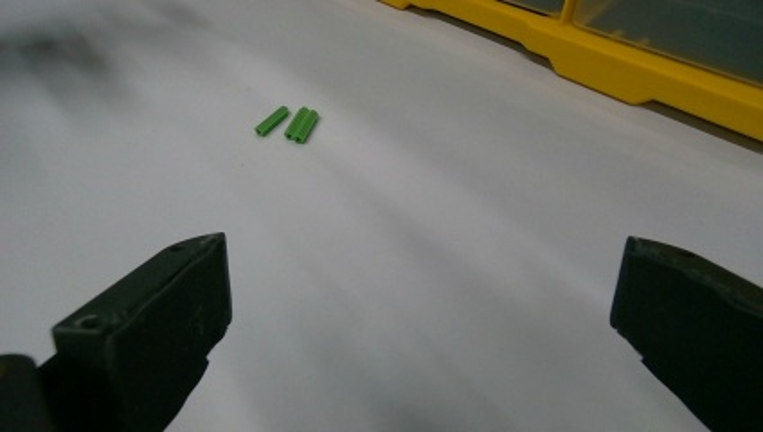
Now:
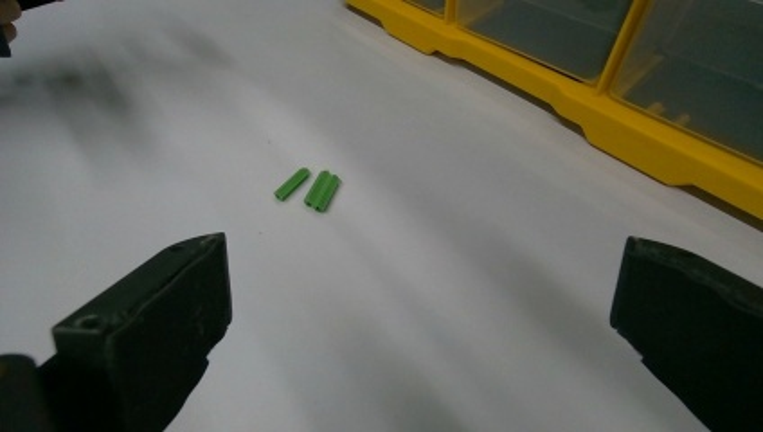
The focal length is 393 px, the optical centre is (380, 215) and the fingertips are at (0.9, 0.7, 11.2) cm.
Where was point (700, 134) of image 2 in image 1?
[665, 52]
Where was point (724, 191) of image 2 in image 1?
[688, 104]
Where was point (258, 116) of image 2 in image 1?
[235, 68]
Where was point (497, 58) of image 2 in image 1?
[467, 2]
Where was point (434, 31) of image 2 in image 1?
out of view
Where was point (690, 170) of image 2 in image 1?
[654, 86]
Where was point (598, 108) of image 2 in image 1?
[564, 37]
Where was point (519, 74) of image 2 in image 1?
[488, 15]
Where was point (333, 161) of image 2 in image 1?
[310, 99]
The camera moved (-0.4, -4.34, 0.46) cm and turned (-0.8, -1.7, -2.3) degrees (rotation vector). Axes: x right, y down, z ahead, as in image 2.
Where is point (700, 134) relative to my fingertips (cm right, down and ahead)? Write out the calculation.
Match in image 1: (665, 52)
Lens distortion: small
Corrected for the turn = (665, 52) rotated by (0.8, 1.7, 2.3) degrees = (692, 54)
Parallax in y = 54 - 134 = -80 px
Pixels from centre = 54 - 215 = -161 px
Depth = (focal length * move down - pixels from centre * move ahead) / parallax = (393 * (-4.34) - (-161) * 0.46) / (-80) = (-1705.62 - (-74.06)) / (-80) = -1631.56 / (-80) = 20.4 cm
Right of the camera ~ 16.8 cm
Down from the camera ~ -4.3 cm
From the fingertips = (right, down, depth) - fingertips = (16.8, -4.3, 20.4) - (0.9, 0.7, 11.2) = (15.9, -5.0, 9.2) cm
Between the fingers? no
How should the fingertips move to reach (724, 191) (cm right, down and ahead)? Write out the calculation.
Match in image 1: (688, 104)
Lens distortion: small
Corrected for the turn = (688, 104) rotated by (0.8, 1.7, 2.3) degrees = (713, 108)
Parallax in y = 108 - 191 = -83 px
Pixels from centre = 108 - 215 = -107 px
Depth = (focal length * move down - pixels from centre * move ahead) / parallax = (393 * (-4.34) - (-107) * 0.46) / (-83) = (-1705.62 - (-49.22)) / (-83) = -1656.4 / (-83) = 20.0 cm
Right of the camera ~ 17.7 cm
Down from the camera ~ -1.2 cm
From the fingertips = (right, down, depth) - fingertips = (17.7, -1.2, 20.0) - (0.9, 0.7, 11.2) = (16.8, -1.9, 8.8) cm
Between the fingers? no
